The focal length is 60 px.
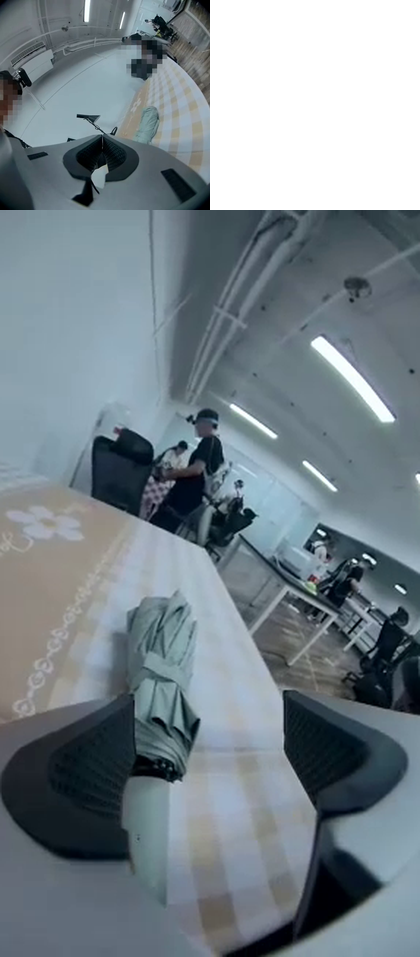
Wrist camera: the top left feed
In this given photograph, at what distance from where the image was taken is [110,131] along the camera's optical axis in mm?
1023

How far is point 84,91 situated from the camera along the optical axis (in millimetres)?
1290

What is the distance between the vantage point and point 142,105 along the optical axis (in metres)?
0.464

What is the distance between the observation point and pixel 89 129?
98.0 centimetres

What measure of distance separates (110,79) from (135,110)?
49.19 inches

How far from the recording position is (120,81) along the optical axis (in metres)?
1.599

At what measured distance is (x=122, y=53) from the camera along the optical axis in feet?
9.144

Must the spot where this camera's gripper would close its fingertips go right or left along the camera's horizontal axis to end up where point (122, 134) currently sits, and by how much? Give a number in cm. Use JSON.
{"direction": "right", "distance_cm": 16.7}

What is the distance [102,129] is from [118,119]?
322 mm

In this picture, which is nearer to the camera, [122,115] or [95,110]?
[122,115]

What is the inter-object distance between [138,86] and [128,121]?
4.899 ft

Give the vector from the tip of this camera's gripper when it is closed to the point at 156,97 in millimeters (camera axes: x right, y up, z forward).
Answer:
(331, 96, 213)

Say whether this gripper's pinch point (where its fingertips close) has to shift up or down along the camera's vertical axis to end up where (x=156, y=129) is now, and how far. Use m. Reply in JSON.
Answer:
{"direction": "down", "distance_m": 0.051}

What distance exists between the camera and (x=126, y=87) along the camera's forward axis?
5.075 ft

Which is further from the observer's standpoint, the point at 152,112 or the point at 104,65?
the point at 104,65

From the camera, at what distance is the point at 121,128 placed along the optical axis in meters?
0.622

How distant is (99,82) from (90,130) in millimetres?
1111

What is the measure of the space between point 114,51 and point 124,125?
3.758 m

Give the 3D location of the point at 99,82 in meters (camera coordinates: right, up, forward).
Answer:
(-0.125, 0.564, 1.478)

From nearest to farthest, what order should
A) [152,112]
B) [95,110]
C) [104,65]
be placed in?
[152,112] → [95,110] → [104,65]

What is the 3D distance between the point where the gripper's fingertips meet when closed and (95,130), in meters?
0.974

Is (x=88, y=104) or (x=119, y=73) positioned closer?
(x=88, y=104)

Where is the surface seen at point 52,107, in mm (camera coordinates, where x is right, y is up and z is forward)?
(-1051, -56, 1010)

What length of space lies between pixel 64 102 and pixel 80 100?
342mm

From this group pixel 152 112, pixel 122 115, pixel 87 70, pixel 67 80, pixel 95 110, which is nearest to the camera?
pixel 152 112

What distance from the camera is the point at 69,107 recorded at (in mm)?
1083

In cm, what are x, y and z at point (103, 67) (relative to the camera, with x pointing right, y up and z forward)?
(-5.3, 117.0, 178.0)
